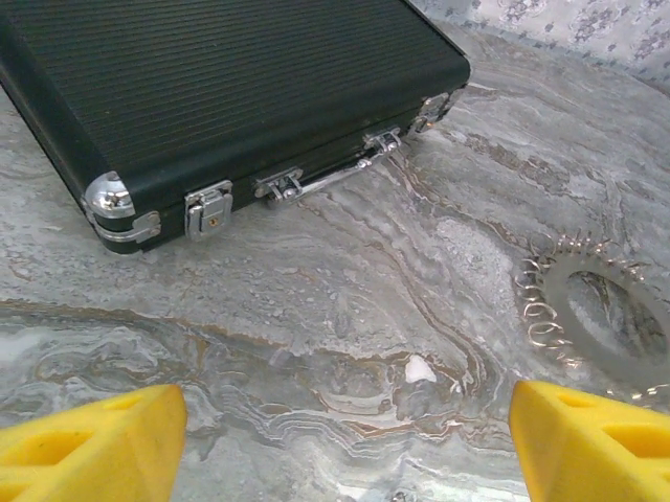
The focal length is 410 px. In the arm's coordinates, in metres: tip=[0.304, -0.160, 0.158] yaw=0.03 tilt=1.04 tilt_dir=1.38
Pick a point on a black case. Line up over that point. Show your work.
Black case: pixel (175, 112)
Going straight down, the gripper lands at: (249, 460)
Error right in the image ≈ -0.066 m
Error up in the image ≈ 0.152 m
Image right, in the arm's axes = (cos(yaw), sin(yaw)) = (cos(0.03), sin(0.03)) = (1.000, 0.030)
Image up, in the arm's axes = (-sin(yaw), cos(yaw)) = (-0.030, 1.000)
Move = error right · image right + error up · image up = -0.066 · (1.000, 0.030) + 0.152 · (-0.030, 1.000) = (-0.071, 0.150) m
Target = tip + move = (0.304, -0.160) + (-0.071, 0.150) = (0.233, -0.010) m
Length of the move = √((-0.071)² + 0.150²) = 0.166 m
Lined up already (within 0.02 m)? 0.166 ≥ 0.02, so no
